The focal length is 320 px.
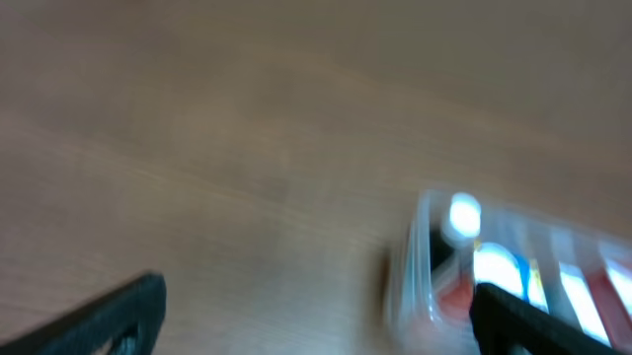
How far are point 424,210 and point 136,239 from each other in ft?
0.930

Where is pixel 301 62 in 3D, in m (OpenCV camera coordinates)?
(-0.030, -0.205, 0.565)

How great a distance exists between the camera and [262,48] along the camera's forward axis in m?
0.562

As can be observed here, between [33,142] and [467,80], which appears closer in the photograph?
[33,142]

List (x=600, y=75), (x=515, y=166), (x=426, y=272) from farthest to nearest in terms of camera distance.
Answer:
(x=600, y=75)
(x=515, y=166)
(x=426, y=272)

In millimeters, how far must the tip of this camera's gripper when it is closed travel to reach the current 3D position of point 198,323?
240

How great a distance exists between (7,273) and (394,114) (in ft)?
1.671

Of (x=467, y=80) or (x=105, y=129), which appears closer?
(x=105, y=129)

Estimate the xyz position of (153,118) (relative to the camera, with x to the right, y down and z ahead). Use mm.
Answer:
(-214, -78, 414)

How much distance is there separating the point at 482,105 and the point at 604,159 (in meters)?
0.250

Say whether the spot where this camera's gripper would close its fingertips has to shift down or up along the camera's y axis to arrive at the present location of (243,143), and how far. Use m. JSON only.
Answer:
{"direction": "up", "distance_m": 0.080}

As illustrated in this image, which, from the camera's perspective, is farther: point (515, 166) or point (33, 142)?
point (515, 166)

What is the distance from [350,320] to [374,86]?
402mm

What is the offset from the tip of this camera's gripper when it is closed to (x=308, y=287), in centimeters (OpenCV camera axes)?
(-0.9, 7.8, 23.4)

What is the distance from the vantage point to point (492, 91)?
0.635 m

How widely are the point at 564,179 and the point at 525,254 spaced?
24.6cm

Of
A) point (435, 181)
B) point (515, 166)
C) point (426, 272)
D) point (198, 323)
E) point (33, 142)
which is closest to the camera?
point (426, 272)

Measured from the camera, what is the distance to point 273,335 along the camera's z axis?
295 mm

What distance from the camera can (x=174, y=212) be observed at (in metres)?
0.345

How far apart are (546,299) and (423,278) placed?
20.6 centimetres

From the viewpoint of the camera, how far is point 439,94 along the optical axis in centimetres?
60.6

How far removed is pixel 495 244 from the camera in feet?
1.220

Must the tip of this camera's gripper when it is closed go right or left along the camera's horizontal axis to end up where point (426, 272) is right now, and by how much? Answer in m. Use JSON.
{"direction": "right", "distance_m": 0.089}

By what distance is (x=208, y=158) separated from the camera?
39.6cm

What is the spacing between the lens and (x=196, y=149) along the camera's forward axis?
40.0 cm

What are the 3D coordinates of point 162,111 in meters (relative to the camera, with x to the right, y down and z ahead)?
(-0.208, -0.089, 0.424)

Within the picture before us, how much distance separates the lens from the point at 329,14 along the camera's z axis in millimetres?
596
